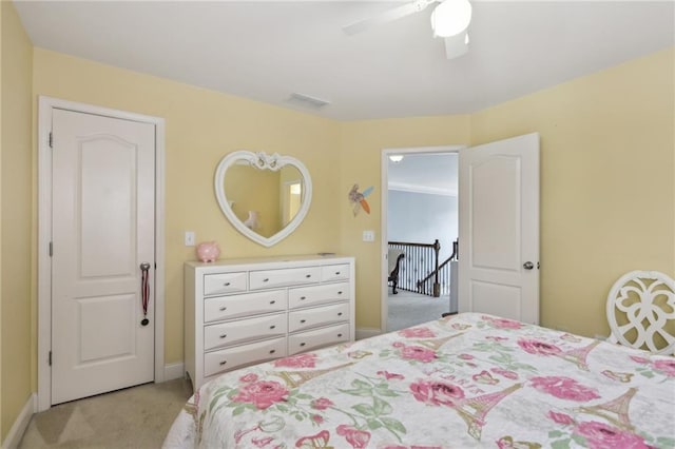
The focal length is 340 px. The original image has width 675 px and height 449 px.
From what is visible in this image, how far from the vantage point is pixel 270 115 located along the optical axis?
3205mm

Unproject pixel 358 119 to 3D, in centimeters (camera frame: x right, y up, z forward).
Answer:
(22, 112, 361)

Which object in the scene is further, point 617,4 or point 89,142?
point 89,142

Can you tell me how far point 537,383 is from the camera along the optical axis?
1.15m

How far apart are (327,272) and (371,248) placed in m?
0.83

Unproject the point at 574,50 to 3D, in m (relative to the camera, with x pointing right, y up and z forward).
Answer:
(1.54, 1.14, 2.20)

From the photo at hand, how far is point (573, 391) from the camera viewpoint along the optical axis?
109 centimetres

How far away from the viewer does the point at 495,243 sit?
2980mm

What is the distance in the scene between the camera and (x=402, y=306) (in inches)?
221

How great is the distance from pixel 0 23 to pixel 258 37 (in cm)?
123

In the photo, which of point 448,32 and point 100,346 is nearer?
point 448,32

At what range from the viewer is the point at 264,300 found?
259cm

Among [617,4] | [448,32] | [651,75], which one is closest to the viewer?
[448,32]

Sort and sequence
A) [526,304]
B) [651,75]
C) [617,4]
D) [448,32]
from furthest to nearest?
1. [526,304]
2. [651,75]
3. [617,4]
4. [448,32]

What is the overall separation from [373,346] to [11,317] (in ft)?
6.27

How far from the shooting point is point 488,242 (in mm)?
3033

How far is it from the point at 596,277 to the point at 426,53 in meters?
2.04

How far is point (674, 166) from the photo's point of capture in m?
2.12

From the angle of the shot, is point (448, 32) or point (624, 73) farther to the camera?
point (624, 73)

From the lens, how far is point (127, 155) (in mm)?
2494

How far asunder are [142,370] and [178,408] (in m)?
0.53

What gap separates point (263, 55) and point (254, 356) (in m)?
2.17

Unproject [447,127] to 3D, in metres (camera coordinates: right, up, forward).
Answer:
(1.13, 1.00, 3.46)
